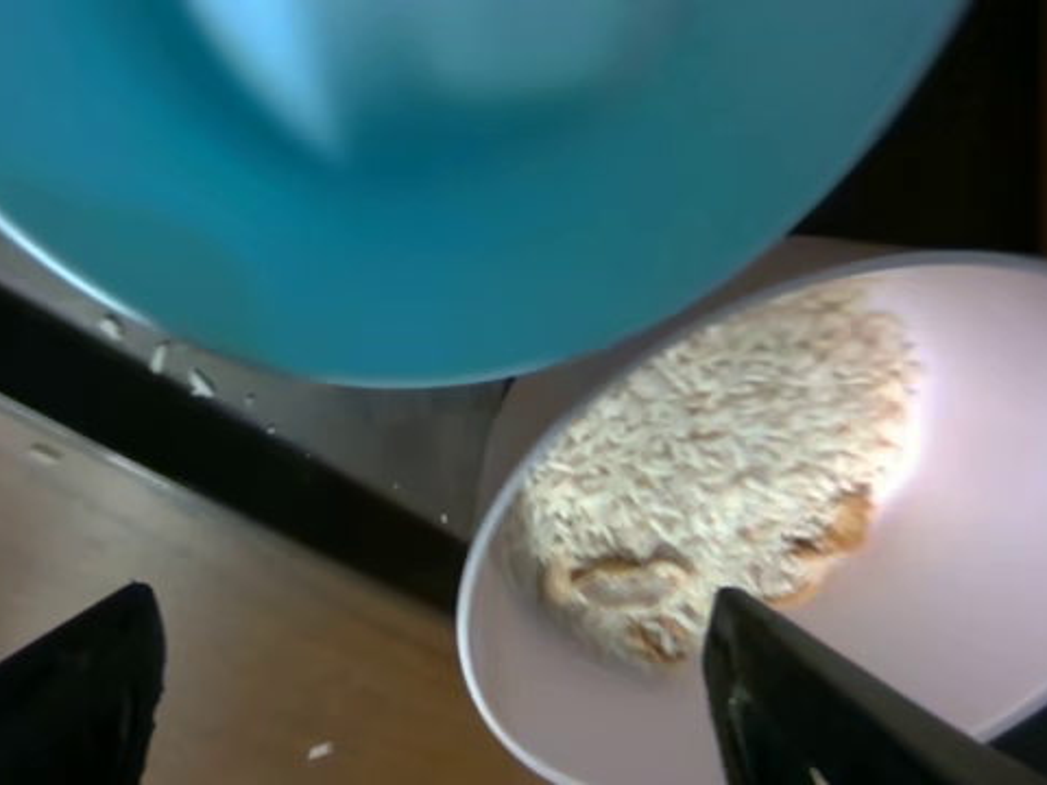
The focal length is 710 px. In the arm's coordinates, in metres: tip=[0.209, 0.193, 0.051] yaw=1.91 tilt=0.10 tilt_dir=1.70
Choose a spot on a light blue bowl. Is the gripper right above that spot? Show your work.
Light blue bowl: pixel (94, 110)
Where the gripper would land: (397, 432)
Offset right in the picture ≈ -0.043 m
Offset up in the picture ≈ 0.065 m
Picture right, in the arm's axes = (cos(yaw), sin(yaw)) = (cos(1.91), sin(1.91)) = (-0.333, 0.943)
Picture up, in the arm's axes = (-sin(yaw), cos(yaw)) = (-0.943, -0.333)
Move = offset right × picture right + offset up × picture up = -0.043 × (-0.333, 0.943) + 0.065 × (-0.943, -0.333) = (-0.047, -0.062) m
Goal = tip + move = (0.209, 0.193) + (-0.047, -0.062) = (0.162, 0.131) m
Distance to move = √((-0.047)² + (-0.062)²) = 0.078 m
Lined up (within 0.02 m)? 0.078 ≥ 0.02, so no
